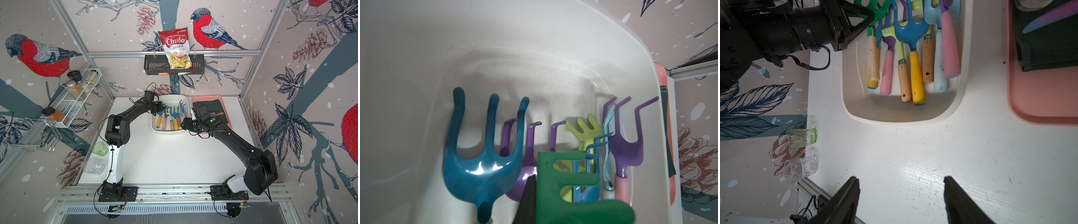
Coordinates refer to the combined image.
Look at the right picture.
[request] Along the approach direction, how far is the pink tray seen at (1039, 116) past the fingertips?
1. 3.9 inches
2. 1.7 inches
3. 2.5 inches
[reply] 1
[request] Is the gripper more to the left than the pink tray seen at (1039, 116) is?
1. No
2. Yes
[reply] 2
